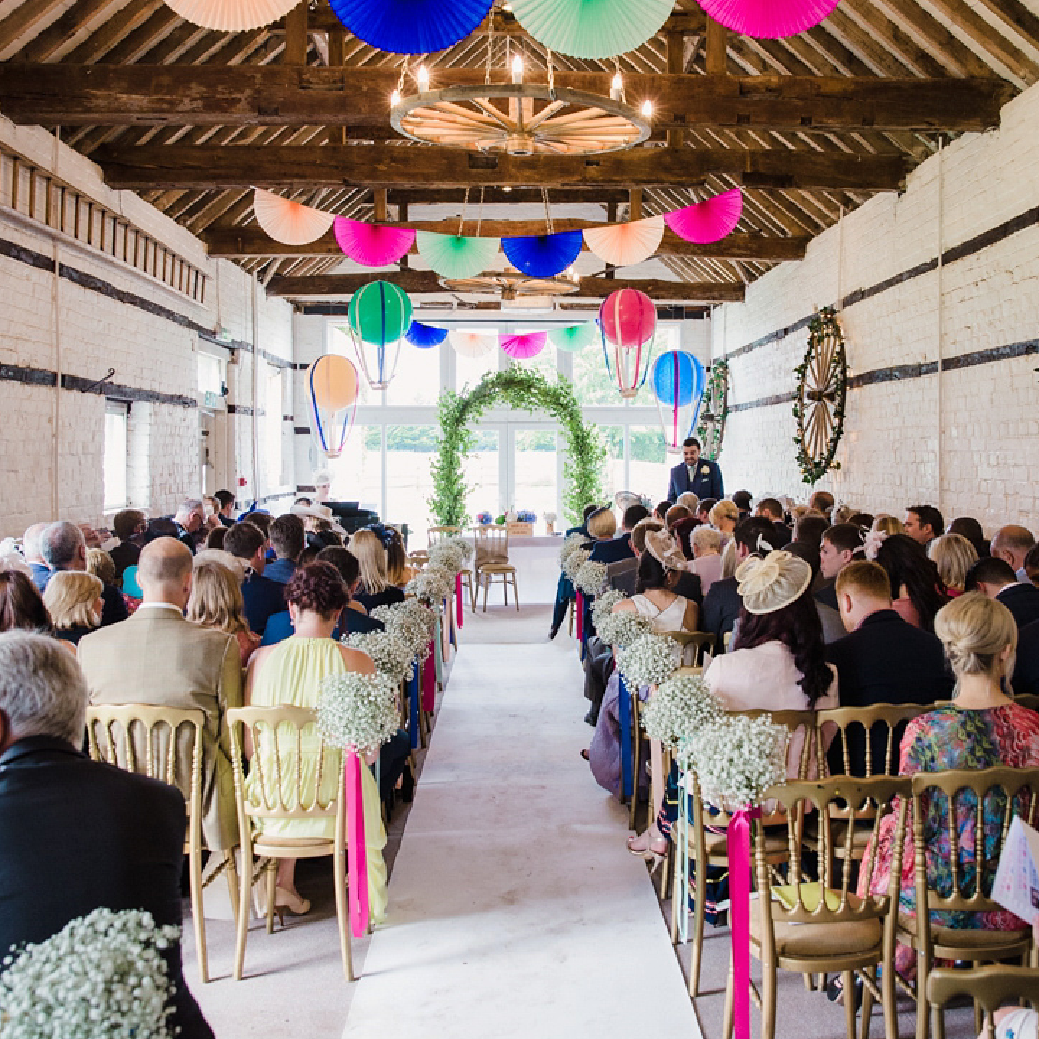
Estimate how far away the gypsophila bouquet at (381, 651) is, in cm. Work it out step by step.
Endpoints: (349, 633), (406, 680)
True span ≈ 27.8 cm
Apparent span = sqrt((406 - 349)^2 + (680 - 633)^2) = 74 px
Focal length ≈ 1060 px
Distance from the camera = focal length * true span / apparent span = 1060 * 27.8 / 74 = 398.2 cm
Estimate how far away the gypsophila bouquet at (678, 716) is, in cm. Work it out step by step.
Endpoints: (647, 731), (708, 687)
True span ≈ 21.5 cm
Apparent span = sqrt((708 - 647)^2 + (731 - 687)^2) = 75 px
Distance from the camera = focal length * true span / apparent span = 1060 * 21.5 / 75 = 303.9 cm
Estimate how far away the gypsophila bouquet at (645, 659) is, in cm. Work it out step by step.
Endpoints: (616, 659), (682, 659)
True span ≈ 23.3 cm
Apparent span = 682 - 616 = 66 px
Distance from the camera = focal length * true span / apparent span = 1060 * 23.3 / 66 = 374.2 cm
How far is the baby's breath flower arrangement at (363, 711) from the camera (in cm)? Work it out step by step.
Endpoints: (317, 710), (399, 710)
True span ≈ 24.4 cm
Apparent span = 399 - 317 = 82 px
Distance from the camera = focal length * true span / apparent span = 1060 * 24.4 / 82 = 315.4 cm
